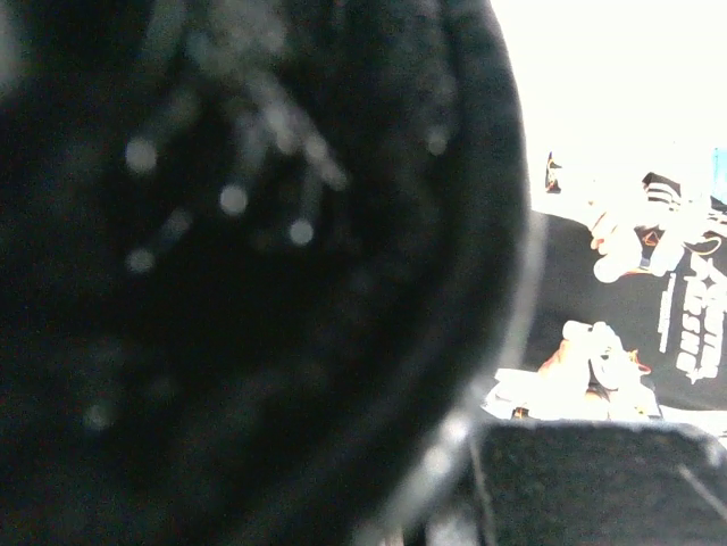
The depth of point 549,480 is 0.031m.
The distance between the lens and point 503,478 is 0.033m.
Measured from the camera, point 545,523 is 0.029m away.
